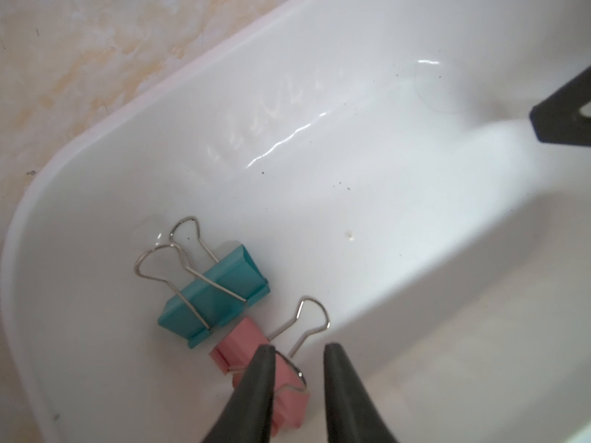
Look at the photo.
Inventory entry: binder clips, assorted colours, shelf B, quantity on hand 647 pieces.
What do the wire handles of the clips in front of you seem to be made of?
Silvery metal
Depth reading at the teal clip at column 218, row 295 in inches? Round it.
5 in
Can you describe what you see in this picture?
Teal and pink binder clips lie in a white tray on a beige marbled surface, with dark gripper tips reaching in at the edges.
Find the distance between the surface at column 176, row 133 and the camera. I need it in inches. Round it.
4 in
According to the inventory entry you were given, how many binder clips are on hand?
There are 647 pieces on hand.
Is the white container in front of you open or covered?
Open
